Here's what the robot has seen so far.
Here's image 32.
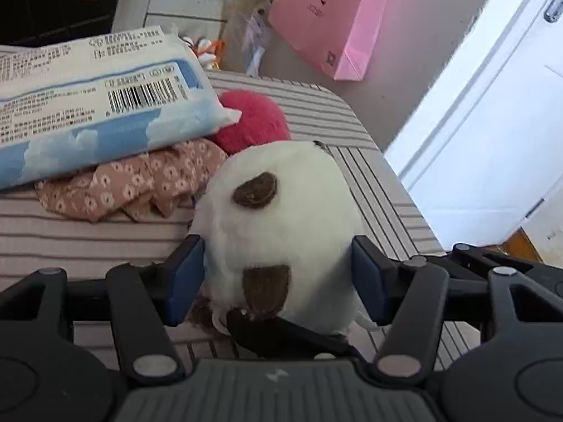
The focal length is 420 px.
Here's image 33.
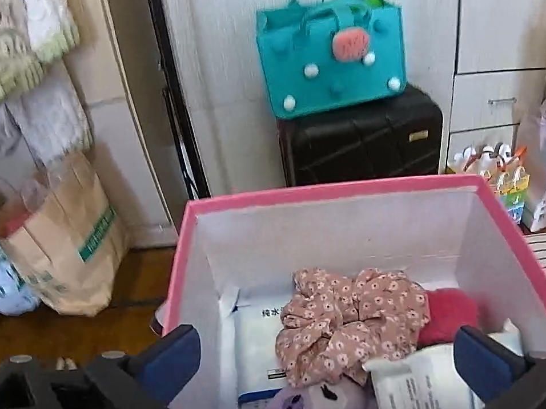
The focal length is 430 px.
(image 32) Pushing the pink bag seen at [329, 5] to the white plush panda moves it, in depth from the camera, closer
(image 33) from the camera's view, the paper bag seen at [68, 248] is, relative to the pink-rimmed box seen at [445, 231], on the left.
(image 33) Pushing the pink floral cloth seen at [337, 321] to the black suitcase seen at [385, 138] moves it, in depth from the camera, farther
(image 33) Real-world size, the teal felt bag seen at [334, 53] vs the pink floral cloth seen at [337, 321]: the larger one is the teal felt bag.
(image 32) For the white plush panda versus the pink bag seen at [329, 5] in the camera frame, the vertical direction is down.
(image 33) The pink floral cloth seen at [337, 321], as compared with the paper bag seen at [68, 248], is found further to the right in the image.
